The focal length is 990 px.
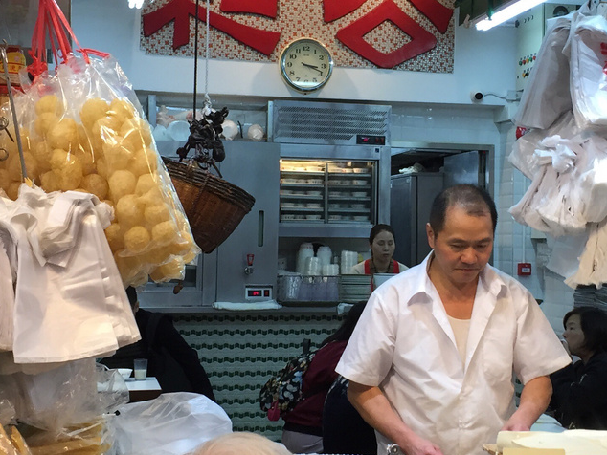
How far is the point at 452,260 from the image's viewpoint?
3579 millimetres

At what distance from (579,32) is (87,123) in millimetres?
2426

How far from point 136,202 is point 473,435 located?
1.70m

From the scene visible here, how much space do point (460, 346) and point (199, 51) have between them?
262 inches

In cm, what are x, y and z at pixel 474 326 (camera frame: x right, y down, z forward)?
(63, 36, 361)

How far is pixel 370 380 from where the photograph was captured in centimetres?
363

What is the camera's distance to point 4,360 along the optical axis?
2.22 m

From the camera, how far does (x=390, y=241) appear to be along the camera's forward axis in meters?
8.51

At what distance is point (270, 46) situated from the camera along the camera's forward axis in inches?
376

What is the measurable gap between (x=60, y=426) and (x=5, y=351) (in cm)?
23

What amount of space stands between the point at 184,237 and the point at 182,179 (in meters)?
0.60

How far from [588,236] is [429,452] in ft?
4.69

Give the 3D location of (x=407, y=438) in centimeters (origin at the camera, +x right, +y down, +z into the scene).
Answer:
(36, 72, 337)

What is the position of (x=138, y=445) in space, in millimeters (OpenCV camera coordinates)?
(-493, 659, 3073)

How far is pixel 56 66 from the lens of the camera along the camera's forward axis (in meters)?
2.62

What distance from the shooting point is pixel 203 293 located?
8.73m

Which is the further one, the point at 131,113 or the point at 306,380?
the point at 306,380

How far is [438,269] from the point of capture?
12.1 feet

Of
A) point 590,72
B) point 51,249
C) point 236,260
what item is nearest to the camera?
point 51,249

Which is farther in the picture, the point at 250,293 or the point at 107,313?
the point at 250,293

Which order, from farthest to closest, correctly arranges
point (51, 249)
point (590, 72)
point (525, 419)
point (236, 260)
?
point (236, 260) → point (590, 72) → point (525, 419) → point (51, 249)

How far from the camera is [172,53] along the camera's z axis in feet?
30.6

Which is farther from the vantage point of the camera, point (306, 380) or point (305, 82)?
point (305, 82)
